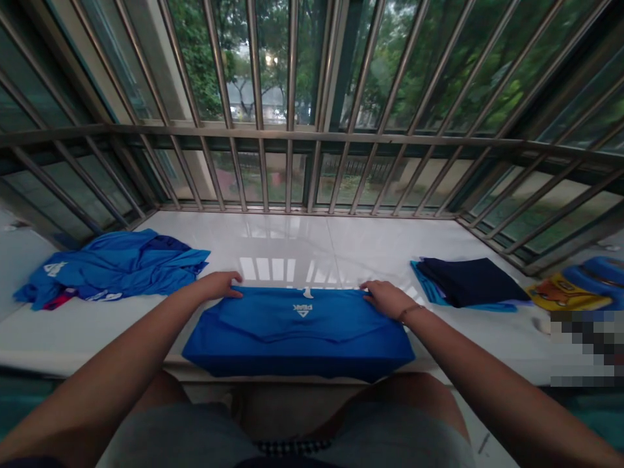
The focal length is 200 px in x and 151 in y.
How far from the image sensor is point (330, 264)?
122.8cm

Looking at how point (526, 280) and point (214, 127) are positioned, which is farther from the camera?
point (526, 280)

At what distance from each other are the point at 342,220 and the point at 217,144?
2.212 ft

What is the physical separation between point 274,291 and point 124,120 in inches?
34.10

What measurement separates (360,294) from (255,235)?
27.07 inches

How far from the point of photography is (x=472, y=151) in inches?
29.82

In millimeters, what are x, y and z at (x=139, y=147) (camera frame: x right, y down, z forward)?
(-681, -454, 728)

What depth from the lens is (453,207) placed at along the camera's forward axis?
1.022 m

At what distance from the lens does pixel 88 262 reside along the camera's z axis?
473 mm

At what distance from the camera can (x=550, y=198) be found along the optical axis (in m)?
0.702

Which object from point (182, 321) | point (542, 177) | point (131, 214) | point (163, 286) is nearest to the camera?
point (182, 321)

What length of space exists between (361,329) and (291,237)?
733 millimetres

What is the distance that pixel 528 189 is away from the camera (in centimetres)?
74.2

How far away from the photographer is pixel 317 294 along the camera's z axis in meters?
0.565

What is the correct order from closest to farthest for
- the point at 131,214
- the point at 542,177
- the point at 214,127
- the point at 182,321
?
the point at 182,321
the point at 214,127
the point at 542,177
the point at 131,214

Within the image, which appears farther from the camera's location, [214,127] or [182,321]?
[214,127]

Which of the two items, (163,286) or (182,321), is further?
(163,286)

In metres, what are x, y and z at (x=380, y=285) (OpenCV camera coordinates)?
(0.173, 0.172, 0.541)

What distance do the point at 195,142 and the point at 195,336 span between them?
31.19 inches

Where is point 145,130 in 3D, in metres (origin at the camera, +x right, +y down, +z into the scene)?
(-0.539, -0.442, 0.595)

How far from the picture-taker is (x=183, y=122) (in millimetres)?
626

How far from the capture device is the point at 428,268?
25.82 inches

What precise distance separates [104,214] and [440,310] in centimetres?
113.3
